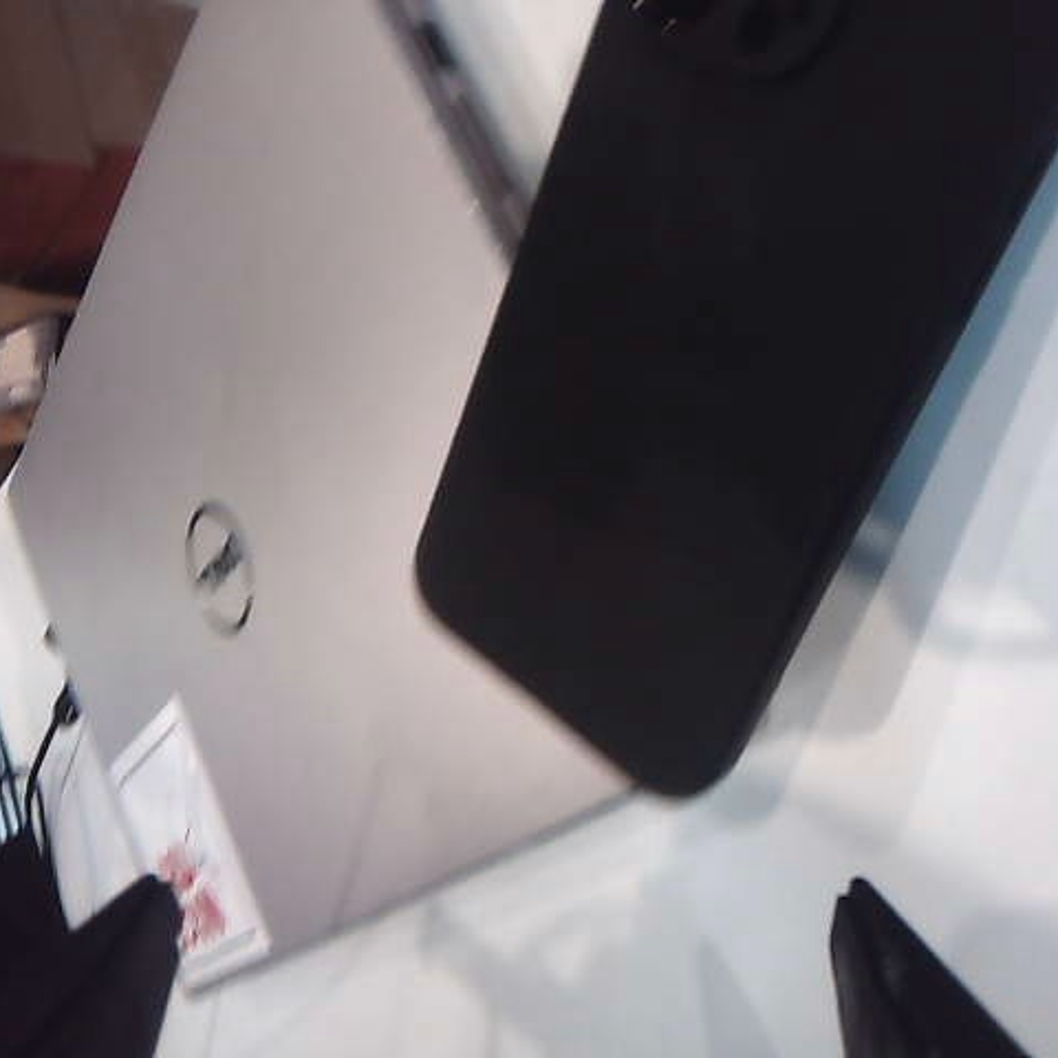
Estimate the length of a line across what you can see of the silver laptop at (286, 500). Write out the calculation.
Physical span ≈ 24.4 cm
Opposite edges: (185, 53), (379, 909)
Apparent span = sqrt((379 - 185)^2 + (909 - 53)^2) = 878 px
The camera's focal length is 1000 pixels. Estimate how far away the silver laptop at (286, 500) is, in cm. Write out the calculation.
Depth = focal length * physical span / apparent span = 1000 * 24.4 / 878 = 27.8 cm
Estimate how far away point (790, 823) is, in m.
0.20
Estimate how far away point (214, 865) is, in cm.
35.7
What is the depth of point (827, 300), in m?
0.16
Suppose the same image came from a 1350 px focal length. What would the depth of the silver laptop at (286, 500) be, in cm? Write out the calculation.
Depth = focal length * physical span / apparent span = 1350 * 24.4 / 878 = 37.5 cm
